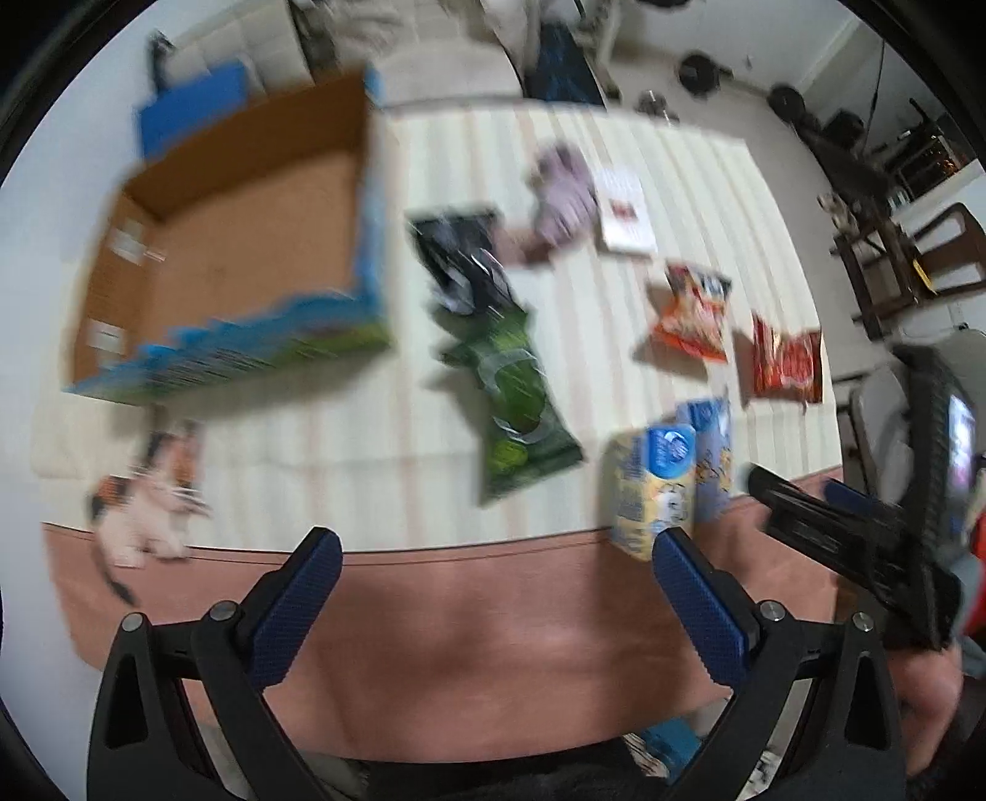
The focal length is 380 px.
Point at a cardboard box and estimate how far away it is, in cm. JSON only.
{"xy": [241, 254], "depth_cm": 29.3}
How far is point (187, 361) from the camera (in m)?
0.21
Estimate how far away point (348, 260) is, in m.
0.29
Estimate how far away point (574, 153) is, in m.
0.28
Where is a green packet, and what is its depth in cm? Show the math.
Position in the image: (529, 443)
Edges: (475, 326), (536, 480)
Size in pixels = sqrt((536 - 475)**2 + (480 - 326)**2) = 166 px
Physical size ~ 12.0 cm
Distance from the camera = focal length * physical size / size in pixels = 380 * 12.0 / 166 = 27.5 cm
